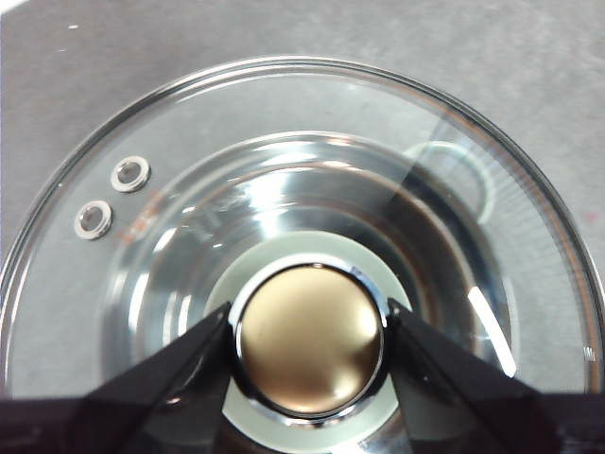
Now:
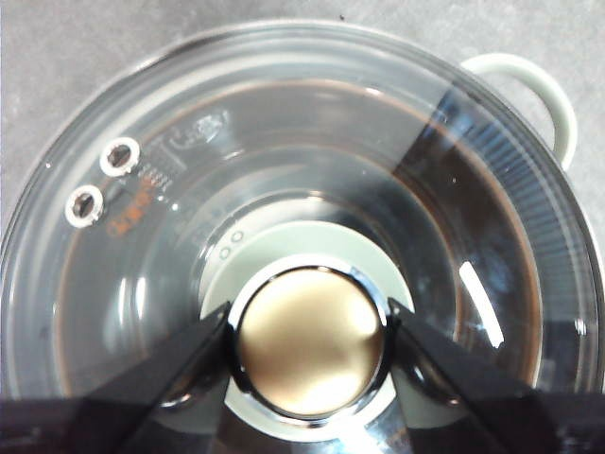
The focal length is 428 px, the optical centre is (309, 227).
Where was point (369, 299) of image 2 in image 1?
moved
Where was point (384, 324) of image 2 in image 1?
moved
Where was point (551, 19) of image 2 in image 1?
[485, 107]
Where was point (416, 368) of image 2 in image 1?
moved
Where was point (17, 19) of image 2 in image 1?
[78, 118]
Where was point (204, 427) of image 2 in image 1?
moved
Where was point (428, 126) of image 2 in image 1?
[391, 188]
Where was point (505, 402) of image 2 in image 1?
on the gripper
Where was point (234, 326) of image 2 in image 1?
moved
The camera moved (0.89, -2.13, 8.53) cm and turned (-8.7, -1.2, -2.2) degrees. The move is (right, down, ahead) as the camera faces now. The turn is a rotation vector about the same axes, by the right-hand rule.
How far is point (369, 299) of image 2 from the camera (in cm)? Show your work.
Same point in image 1: it moved, so can't triangulate
Estimated depth ~ 11.8 cm
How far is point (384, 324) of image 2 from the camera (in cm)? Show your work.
Same point in image 1: it moved, so can't triangulate
Estimated depth ~ 11.8 cm
